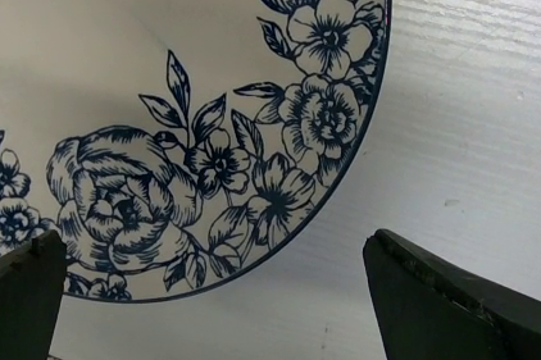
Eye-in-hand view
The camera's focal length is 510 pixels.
lateral move to align with the plate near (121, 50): Left 34 millimetres
forward distance from fingertips along the approach axis to the plate: 74 millimetres
